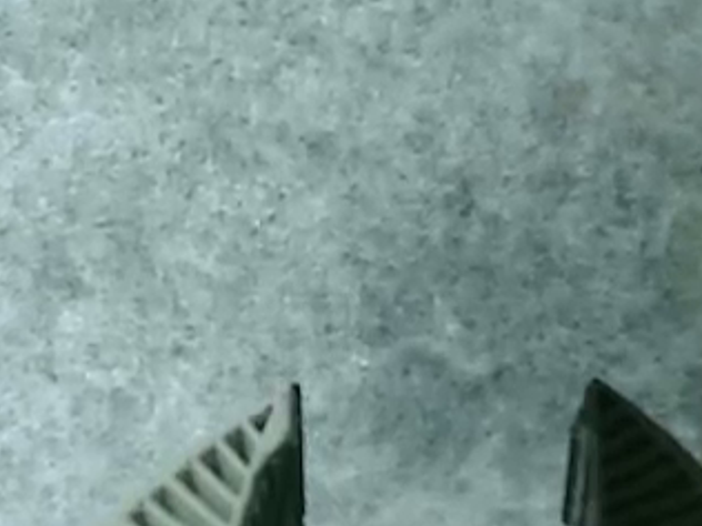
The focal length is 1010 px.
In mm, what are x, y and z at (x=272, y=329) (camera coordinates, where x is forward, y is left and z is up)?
(126, 10, -8)

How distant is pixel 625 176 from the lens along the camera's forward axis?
11.7 centimetres

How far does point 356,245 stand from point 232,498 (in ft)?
0.117

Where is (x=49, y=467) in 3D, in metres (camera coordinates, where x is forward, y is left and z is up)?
(0.133, 0.039, -0.027)

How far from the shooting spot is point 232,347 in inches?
4.99

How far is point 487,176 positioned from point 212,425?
47 millimetres

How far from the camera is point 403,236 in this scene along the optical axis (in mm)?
121

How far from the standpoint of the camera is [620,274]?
0.391ft

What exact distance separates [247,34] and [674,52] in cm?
4.9

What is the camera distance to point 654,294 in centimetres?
11.9

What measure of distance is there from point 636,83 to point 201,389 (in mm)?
65

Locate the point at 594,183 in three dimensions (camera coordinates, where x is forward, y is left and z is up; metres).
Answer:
(0.118, -0.029, 0.009)

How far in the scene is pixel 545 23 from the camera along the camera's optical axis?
11.5 centimetres

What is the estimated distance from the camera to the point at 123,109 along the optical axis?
0.124 m

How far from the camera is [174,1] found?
0.120 meters

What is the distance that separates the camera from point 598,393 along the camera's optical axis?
0.113 metres
